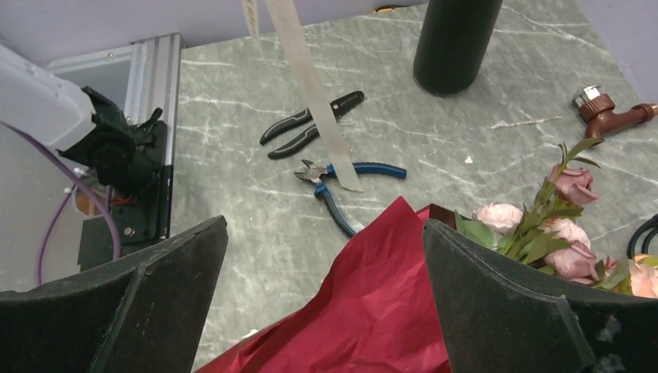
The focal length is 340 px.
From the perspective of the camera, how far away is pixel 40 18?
565mm

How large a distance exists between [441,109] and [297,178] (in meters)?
0.243

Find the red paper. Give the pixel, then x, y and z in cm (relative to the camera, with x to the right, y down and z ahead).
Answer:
[373,311], at (3.7, 12.1, 32.0)

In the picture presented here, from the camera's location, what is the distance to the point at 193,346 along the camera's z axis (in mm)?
117

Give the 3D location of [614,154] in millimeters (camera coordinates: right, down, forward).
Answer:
(386, -42, 459)

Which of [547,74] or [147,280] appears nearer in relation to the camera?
[147,280]

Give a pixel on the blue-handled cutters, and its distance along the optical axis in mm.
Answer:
[378, 169], 468 mm

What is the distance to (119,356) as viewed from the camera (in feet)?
0.254

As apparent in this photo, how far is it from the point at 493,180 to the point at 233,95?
1.394 feet

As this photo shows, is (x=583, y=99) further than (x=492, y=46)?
No

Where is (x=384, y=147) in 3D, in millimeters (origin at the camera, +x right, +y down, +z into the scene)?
(73, -55, 496)

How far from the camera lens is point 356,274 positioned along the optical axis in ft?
1.056

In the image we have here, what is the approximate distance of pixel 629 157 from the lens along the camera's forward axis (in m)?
0.455

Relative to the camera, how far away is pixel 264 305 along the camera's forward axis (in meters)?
0.420

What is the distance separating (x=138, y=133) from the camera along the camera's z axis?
0.529m

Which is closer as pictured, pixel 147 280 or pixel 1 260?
pixel 147 280

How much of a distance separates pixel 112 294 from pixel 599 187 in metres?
0.543

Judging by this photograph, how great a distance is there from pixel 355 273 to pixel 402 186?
0.183 m

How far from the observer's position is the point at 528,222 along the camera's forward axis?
1.225 ft
